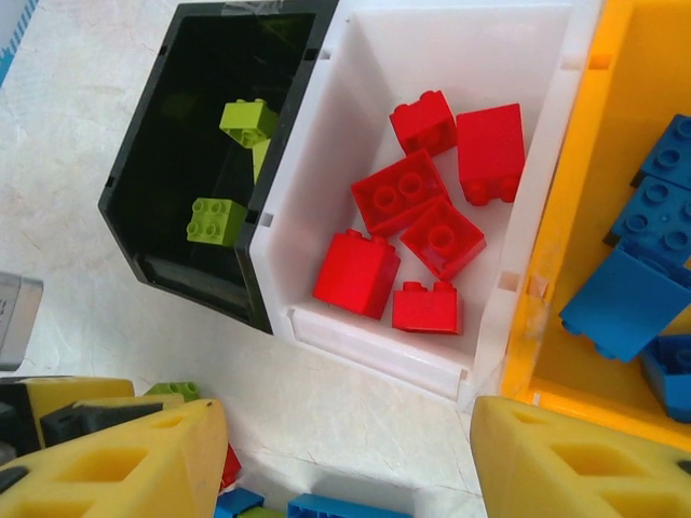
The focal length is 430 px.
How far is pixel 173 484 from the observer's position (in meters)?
0.067

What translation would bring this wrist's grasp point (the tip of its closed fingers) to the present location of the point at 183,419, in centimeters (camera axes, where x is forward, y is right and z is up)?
(-1.3, -3.1, 0.5)

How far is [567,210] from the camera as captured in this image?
15.0 centimetres

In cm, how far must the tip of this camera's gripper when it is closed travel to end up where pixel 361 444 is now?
16.3

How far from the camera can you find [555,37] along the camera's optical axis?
0.183m

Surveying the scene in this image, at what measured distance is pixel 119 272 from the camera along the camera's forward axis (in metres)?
0.351

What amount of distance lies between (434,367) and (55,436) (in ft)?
0.541

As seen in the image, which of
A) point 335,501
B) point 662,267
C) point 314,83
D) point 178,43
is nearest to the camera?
point 662,267

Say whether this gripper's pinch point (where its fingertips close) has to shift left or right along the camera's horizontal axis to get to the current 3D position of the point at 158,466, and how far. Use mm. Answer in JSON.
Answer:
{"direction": "left", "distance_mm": 29}

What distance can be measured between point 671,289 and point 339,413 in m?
0.173

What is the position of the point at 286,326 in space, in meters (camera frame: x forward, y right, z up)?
(0.228, -0.029, -0.035)

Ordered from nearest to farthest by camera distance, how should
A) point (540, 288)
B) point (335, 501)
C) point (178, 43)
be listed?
1. point (540, 288)
2. point (335, 501)
3. point (178, 43)

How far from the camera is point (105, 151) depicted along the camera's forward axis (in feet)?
1.293

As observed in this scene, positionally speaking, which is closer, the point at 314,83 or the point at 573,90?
the point at 573,90

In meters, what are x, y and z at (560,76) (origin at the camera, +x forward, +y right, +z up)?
(0.163, 0.085, 0.072)

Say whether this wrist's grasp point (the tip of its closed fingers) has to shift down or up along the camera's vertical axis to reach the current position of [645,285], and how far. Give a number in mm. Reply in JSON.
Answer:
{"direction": "up", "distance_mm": 25}

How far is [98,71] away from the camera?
42.9cm

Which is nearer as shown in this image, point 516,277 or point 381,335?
point 516,277

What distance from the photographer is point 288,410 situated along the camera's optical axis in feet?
0.860

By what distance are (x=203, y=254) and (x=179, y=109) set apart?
0.101 m

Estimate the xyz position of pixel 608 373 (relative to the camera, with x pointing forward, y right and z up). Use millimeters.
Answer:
(195, 124, -53)

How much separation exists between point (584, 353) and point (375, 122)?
171 millimetres

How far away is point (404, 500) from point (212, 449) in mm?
176

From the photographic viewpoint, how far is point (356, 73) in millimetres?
227

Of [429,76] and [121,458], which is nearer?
[121,458]

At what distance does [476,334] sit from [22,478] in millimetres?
203

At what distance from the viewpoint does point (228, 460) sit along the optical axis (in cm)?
26.3
